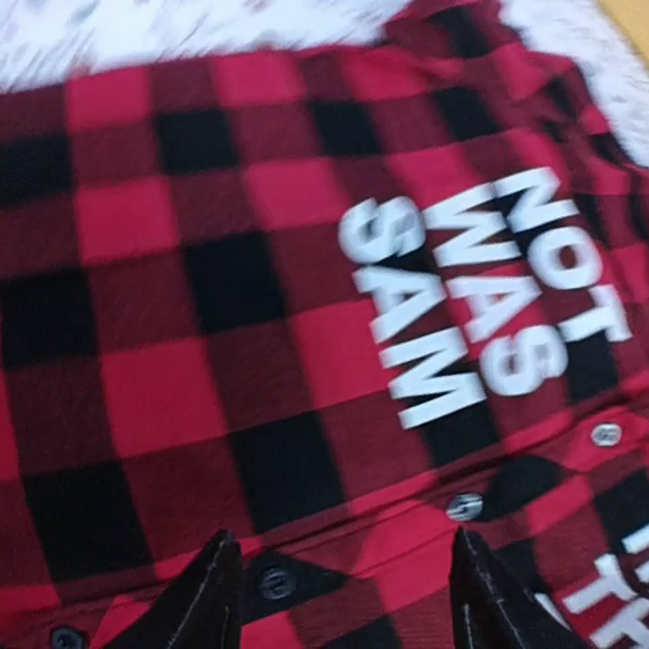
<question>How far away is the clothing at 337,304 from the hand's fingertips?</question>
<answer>I'd put it at 0.111 metres.</answer>
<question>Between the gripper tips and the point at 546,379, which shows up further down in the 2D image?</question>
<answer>The gripper tips are further down in the 2D image.</answer>
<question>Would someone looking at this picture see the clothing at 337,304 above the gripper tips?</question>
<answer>Yes.</answer>
